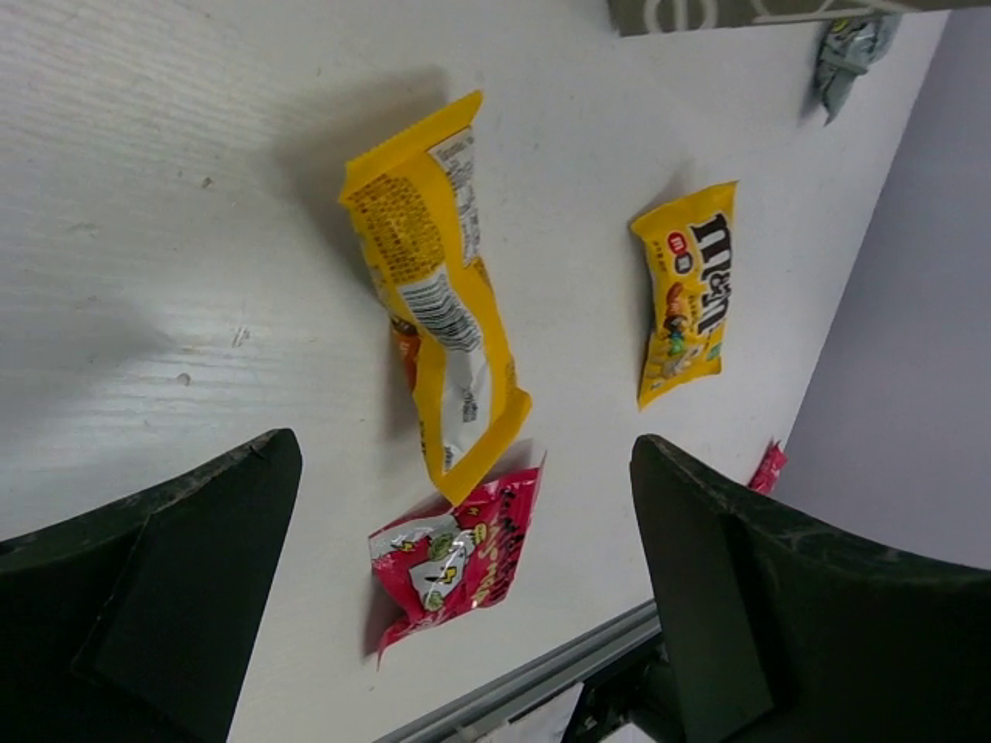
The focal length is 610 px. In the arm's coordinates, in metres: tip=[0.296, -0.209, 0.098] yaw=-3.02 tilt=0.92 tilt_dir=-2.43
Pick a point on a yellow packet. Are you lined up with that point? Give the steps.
Yellow packet: at (408, 194)
Spot straight below the gripper: (292, 362)
Error right in the picture ≈ 0.029 m
Error up in the picture ≈ 0.053 m
Picture right, in the arm's axes = (cos(yaw), sin(yaw)) = (cos(-3.02), sin(-3.02)) = (-0.993, -0.121)
Picture up, in the arm's axes = (-sin(yaw), cos(yaw)) = (0.121, -0.993)
Move = error right · picture right + error up · picture up = 0.029 · (-0.993, -0.121) + 0.053 · (0.121, -0.993) = (-0.022, -0.056) m
New position = tip + move = (0.296, -0.209) + (-0.022, -0.056) = (0.274, -0.265) m
Distance to move = √((-0.022)² + (-0.056)²) = 0.060 m
Lined up (within 0.02 m)? 0.060 ≥ 0.02, so no
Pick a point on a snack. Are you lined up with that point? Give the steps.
Snack: at (445, 561)
Spot straight below the gripper: (292, 362)
Error right in the picture ≈ 0.050 m
Error up in the picture ≈ -0.105 m
Picture right, in the arm's axes = (cos(yaw), sin(yaw)) = (cos(-3.02), sin(-3.02)) = (-0.993, -0.121)
Picture up, in the arm's axes = (-sin(yaw), cos(yaw)) = (0.121, -0.993)
Move = error right · picture right + error up · picture up = 0.050 · (-0.993, -0.121) + (-0.105) · (0.121, -0.993) = (-0.062, 0.098) m
New position = tip + move = (0.296, -0.209) + (-0.062, 0.098) = (0.234, -0.111) m
Distance to move = √((-0.062)² + 0.098²) = 0.116 m
Lined up (within 0.02 m)? 0.116 ≥ 0.02, so no
